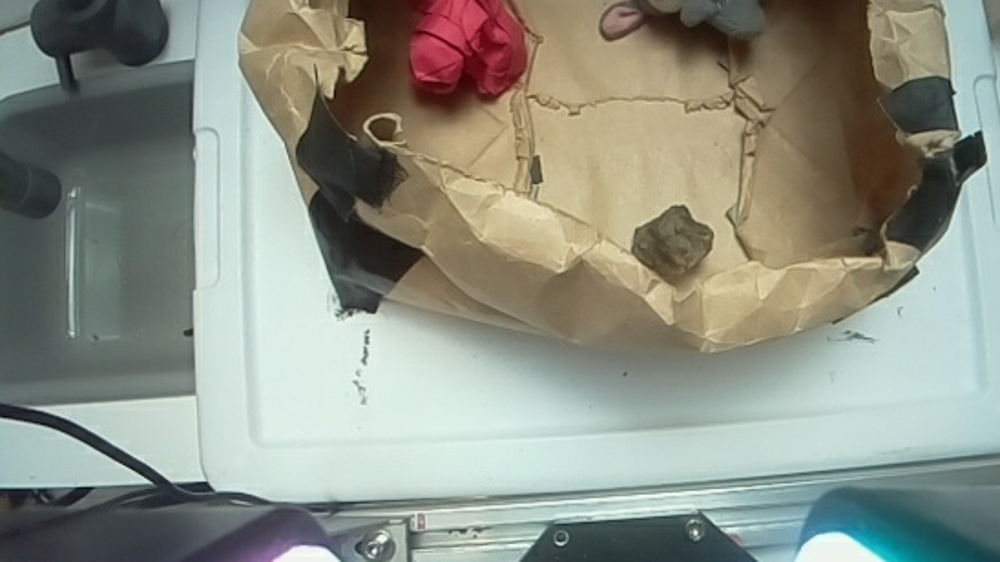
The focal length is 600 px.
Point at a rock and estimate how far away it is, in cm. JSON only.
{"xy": [670, 239], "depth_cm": 26.5}
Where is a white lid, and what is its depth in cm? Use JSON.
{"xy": [601, 405], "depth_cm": 28.6}
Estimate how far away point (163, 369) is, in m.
0.296
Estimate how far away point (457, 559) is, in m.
0.282
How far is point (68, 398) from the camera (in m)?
0.297
